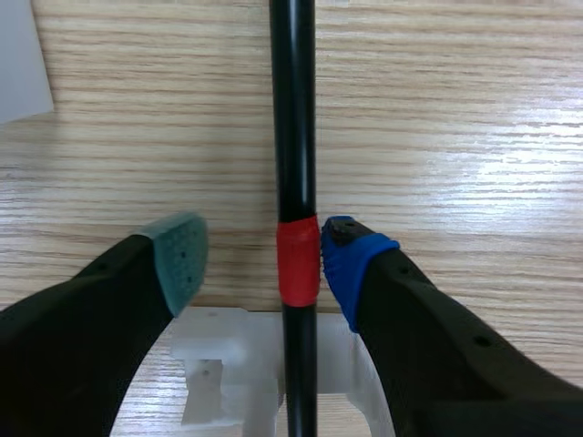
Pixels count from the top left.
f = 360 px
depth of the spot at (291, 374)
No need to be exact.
11 cm.

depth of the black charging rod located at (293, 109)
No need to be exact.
8 cm.

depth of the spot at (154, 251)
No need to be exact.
8 cm.

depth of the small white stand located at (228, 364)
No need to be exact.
13 cm.

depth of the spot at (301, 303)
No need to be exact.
9 cm.

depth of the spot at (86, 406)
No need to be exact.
6 cm.

